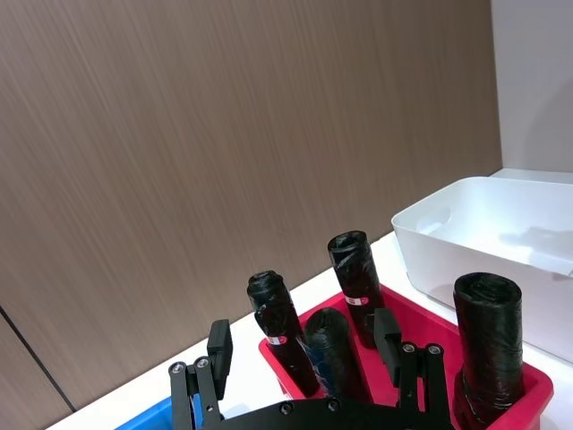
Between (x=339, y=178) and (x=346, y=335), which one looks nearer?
(x=346, y=335)

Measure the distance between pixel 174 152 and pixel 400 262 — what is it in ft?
1.374

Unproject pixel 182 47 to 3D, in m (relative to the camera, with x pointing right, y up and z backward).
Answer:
(-0.148, 0.229, -0.490)

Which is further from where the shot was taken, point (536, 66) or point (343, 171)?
point (536, 66)

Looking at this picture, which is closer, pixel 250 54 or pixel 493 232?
pixel 250 54

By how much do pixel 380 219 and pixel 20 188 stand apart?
593mm

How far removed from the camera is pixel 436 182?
0.771m

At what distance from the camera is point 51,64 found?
1.397 ft

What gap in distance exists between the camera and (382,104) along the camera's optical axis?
2.190 ft

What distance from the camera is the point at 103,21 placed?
44.2 centimetres

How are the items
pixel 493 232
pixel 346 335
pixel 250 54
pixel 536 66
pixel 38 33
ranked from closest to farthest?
1. pixel 346 335
2. pixel 38 33
3. pixel 250 54
4. pixel 493 232
5. pixel 536 66

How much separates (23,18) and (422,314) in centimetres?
57.0

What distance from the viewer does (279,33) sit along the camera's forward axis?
0.550 m

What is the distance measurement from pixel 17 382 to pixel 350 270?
46.6cm

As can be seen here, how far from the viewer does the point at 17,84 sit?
1.359ft

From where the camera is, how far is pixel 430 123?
731 mm

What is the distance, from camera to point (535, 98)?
2.444ft

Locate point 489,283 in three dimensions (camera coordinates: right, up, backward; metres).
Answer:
(0.156, -0.056, -0.271)

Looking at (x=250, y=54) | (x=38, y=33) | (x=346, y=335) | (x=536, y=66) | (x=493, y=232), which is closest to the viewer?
(x=346, y=335)

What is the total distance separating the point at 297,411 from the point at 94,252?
444 mm

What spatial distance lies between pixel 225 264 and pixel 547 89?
738mm

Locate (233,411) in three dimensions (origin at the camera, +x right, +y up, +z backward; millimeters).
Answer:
(-68, -248, -434)

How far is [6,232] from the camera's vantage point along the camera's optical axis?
17.08 inches
